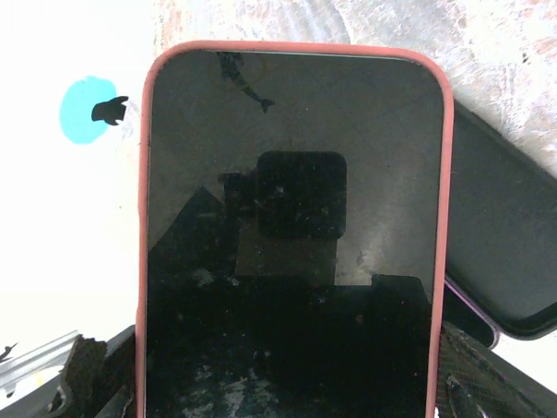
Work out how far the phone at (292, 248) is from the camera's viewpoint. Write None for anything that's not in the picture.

about 0.083 meters

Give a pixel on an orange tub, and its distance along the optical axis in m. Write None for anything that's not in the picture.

None

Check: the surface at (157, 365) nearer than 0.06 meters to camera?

no

